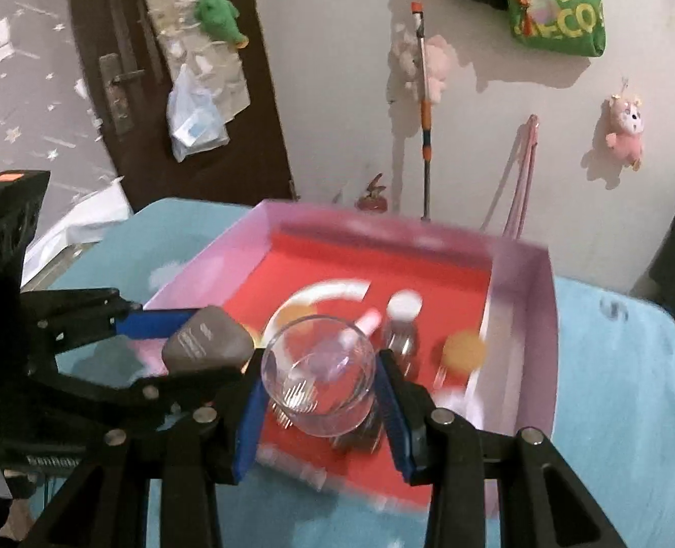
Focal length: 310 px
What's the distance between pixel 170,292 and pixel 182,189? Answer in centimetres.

83.2 centimetres

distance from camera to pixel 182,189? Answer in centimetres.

94.0 centimetres

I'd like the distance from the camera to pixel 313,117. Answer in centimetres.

123.7 centimetres

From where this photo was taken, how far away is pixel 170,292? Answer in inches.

10.2 inches

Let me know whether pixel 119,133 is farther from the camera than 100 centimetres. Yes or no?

no

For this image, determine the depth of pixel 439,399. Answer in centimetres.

19.5 centimetres

